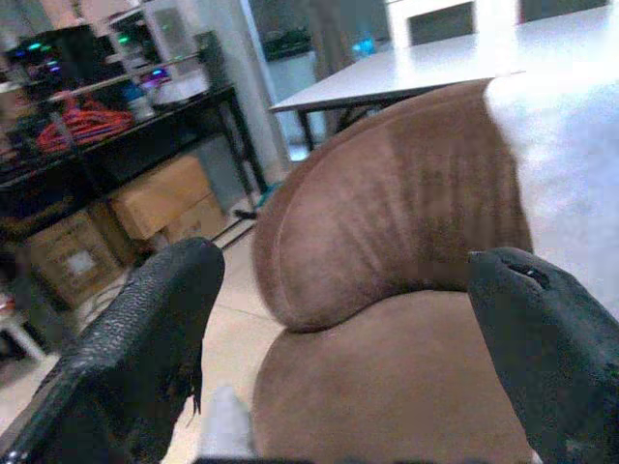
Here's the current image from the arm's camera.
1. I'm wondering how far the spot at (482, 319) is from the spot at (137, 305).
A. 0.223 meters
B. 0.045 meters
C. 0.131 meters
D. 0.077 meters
D. 0.077 meters
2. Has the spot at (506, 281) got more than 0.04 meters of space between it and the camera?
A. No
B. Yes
B. Yes
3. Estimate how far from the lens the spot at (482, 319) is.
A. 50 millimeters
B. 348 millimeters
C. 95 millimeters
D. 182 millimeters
C. 95 millimeters
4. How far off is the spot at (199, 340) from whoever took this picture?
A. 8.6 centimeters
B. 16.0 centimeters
A. 8.6 centimeters
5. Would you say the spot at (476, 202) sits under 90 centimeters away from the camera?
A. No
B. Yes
B. Yes
